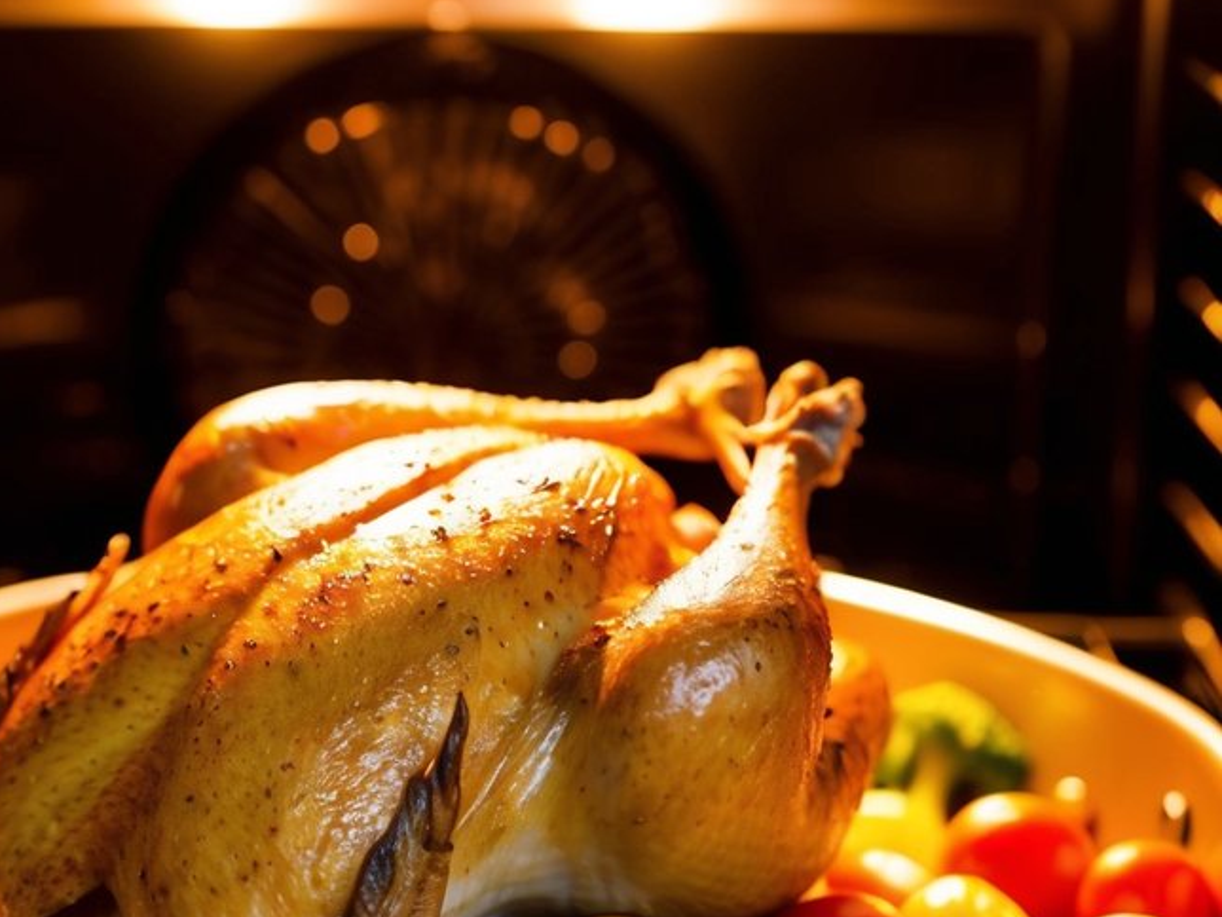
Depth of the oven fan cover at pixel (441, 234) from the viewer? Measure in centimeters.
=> Approximately 113.6 cm.
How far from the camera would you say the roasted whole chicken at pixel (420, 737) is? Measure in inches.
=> Approximately 36.6 in.
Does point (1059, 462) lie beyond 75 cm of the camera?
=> Yes.
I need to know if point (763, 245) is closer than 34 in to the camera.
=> No.
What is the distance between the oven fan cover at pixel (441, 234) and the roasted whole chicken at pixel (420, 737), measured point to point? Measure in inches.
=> Approximately 9.6 in.
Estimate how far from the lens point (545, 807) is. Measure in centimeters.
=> Approximately 95.1 cm.
